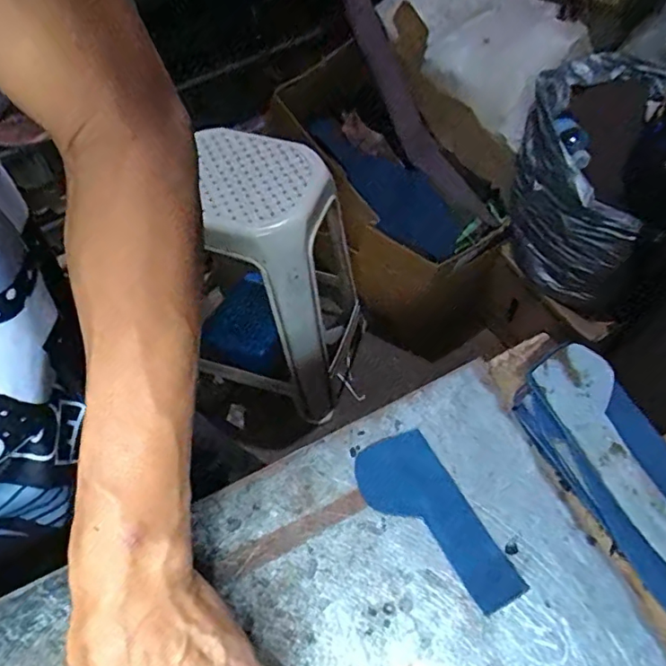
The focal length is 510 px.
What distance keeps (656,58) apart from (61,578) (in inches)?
50.18

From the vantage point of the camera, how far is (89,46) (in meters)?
0.237

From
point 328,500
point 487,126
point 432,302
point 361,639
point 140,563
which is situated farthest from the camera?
point 432,302

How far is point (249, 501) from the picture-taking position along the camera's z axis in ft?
1.200

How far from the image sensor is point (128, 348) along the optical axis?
0.258 m

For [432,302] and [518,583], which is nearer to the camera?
[518,583]

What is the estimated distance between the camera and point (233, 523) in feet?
1.176

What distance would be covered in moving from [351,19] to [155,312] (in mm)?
1473

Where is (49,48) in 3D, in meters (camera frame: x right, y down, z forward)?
(-0.115, -0.116, 0.223)

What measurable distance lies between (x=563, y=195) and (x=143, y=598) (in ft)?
3.497

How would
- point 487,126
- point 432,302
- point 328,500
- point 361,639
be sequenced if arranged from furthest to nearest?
point 432,302, point 487,126, point 328,500, point 361,639

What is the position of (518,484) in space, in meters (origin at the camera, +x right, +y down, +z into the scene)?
(0.139, 0.113, 0.372)

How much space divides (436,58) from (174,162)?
156.6cm

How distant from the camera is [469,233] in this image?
4.581ft

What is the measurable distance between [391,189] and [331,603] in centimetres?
135.0

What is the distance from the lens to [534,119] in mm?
1151

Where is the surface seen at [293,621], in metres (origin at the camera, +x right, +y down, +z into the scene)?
(-0.026, 0.191, 0.329)

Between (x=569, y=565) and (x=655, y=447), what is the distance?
110 mm

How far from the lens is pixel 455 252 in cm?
142.4

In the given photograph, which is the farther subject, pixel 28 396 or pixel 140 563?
pixel 28 396

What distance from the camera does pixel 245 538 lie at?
354 millimetres

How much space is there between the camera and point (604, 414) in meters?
0.374

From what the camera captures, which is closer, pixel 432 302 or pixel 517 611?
pixel 517 611
